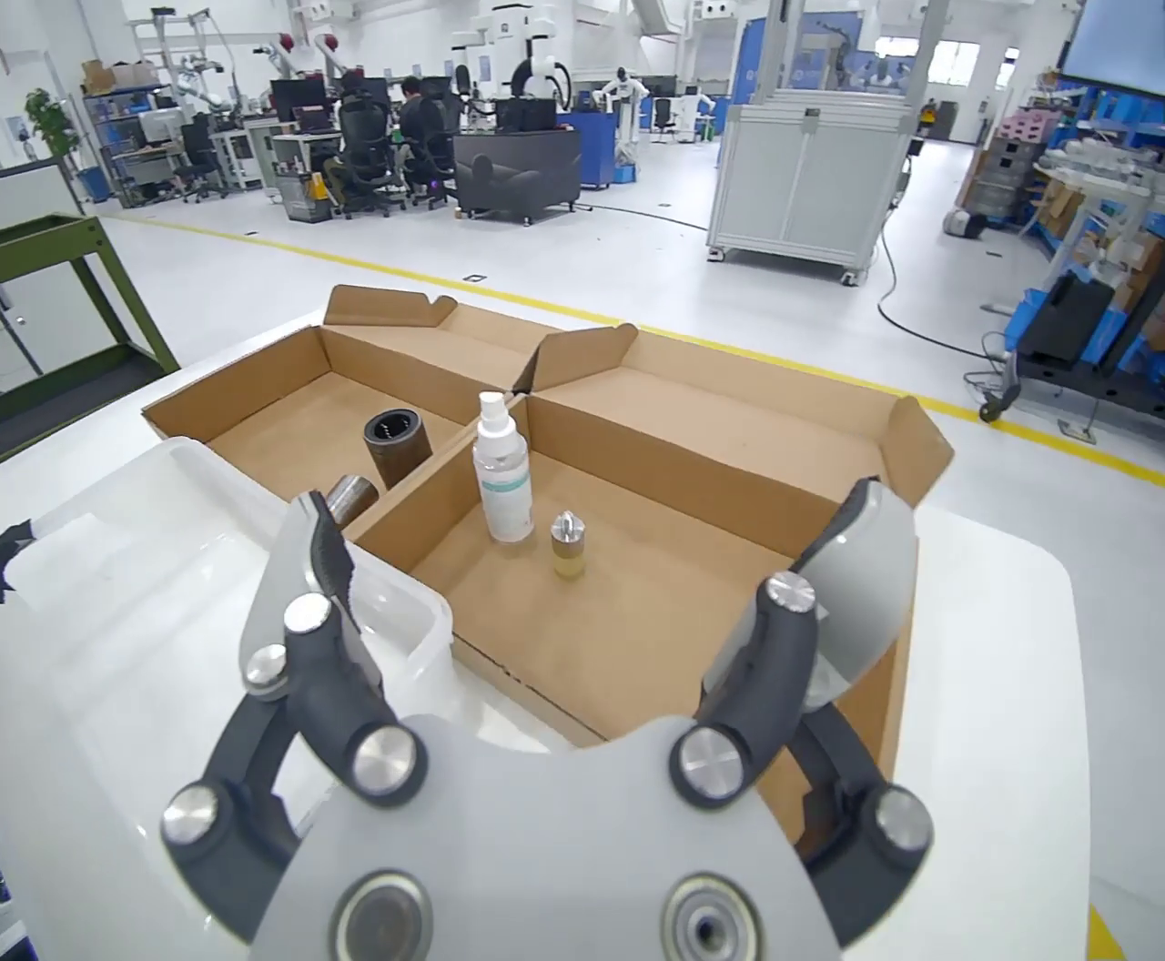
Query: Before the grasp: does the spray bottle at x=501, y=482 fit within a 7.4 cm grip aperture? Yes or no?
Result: Yes.
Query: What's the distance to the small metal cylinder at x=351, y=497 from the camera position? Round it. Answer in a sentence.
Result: In camera coordinates, the small metal cylinder at x=351, y=497 has a depth of 35 cm.
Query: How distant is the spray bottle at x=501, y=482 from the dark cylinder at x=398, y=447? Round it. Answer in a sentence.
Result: The distance from the dark cylinder at x=398, y=447 to the spray bottle at x=501, y=482 is 11 cm.
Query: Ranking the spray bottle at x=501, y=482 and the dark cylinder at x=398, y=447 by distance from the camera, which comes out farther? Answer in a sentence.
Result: Measured from the camera, the farther of the spray bottle at x=501, y=482 and the dark cylinder at x=398, y=447 is the dark cylinder.
